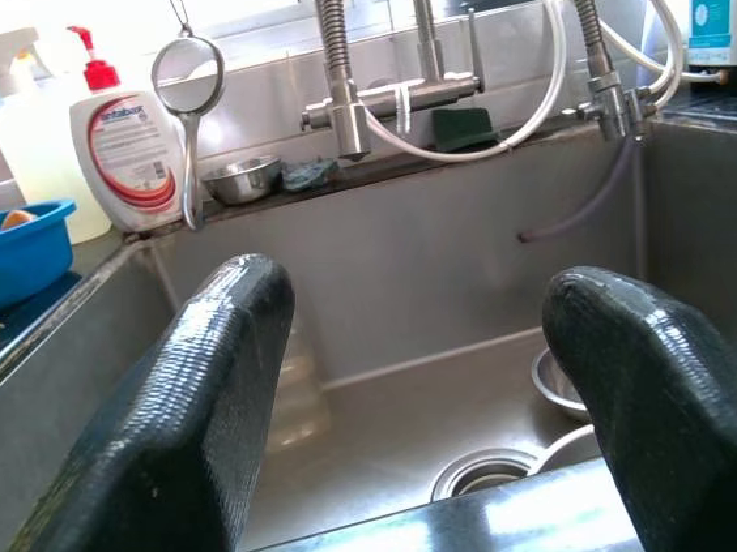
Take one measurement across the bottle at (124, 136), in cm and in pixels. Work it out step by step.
Real size ≈ 16.4 cm
Opposite edges: (99, 59), (155, 226)
Size in the image = √((155 − 99)² + (226 − 59)²) = 176 px
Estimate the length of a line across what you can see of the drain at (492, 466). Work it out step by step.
Real size ≈ 8.7 cm
Opposite edges: (435, 483), (532, 456)
Size in the image = √((532 − 435)² + (483 − 456)²) = 101 px
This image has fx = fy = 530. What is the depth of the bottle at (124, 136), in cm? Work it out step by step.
Depth = focal length × real size ÷ size in the image = 530 × 16.4 ÷ 176 = 49.4 cm
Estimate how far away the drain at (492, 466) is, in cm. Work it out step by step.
Depth = focal length × real size ÷ size in the image = 530 × 8.7 ÷ 101 = 45.7 cm
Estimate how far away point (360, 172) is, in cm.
54.3
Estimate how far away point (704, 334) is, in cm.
6.6
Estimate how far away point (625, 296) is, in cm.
7.8
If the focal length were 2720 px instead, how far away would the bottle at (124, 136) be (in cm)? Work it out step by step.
Depth = focal length × real size ÷ size in the image = 2720 × 16.4 ÷ 176 = 253.5 cm
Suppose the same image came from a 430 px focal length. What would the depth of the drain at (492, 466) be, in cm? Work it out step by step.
Depth = focal length × real size ÷ size in the image = 430 × 8.7 ÷ 101 = 37.0 cm
